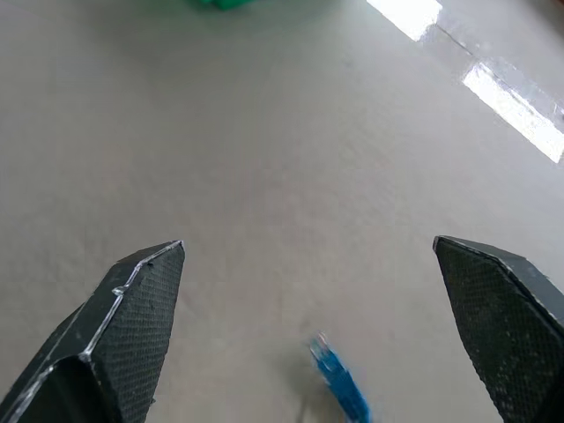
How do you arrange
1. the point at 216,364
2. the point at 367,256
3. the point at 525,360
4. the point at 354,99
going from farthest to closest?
the point at 354,99 > the point at 367,256 > the point at 216,364 > the point at 525,360

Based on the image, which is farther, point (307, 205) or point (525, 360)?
point (307, 205)

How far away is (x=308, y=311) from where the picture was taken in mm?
157

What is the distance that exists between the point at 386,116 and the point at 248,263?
0.137 meters

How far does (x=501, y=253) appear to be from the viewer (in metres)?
0.077

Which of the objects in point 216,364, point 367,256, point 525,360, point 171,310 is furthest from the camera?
point 367,256

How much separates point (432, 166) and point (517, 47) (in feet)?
0.590

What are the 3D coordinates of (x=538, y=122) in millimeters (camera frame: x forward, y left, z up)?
(262, -200, 68)

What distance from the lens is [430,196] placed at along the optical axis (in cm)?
20.5

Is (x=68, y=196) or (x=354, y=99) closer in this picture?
(x=68, y=196)

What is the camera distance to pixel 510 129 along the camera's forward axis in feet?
0.825

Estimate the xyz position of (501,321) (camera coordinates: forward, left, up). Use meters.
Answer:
(0.070, -0.046, -0.022)

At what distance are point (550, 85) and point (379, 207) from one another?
218 mm

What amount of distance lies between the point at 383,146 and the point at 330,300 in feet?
0.346

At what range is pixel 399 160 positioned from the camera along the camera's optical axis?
0.212 metres

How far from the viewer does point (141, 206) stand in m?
0.156

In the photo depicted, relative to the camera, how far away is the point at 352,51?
24.4 centimetres

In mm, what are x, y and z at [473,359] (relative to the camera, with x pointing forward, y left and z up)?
(80, -46, -35)

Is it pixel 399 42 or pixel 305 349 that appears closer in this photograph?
pixel 305 349

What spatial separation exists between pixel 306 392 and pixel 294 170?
4.23 inches

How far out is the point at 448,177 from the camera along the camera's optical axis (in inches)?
8.49

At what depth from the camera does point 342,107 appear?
0.219m

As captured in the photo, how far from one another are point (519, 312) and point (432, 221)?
0.455 ft
